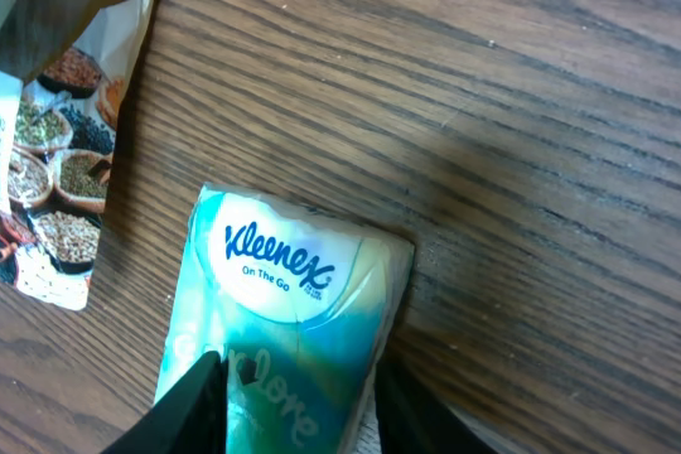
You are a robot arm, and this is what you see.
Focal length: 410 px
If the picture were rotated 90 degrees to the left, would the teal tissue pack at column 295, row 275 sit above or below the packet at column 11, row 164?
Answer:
above
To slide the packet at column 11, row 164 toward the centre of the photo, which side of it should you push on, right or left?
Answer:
left
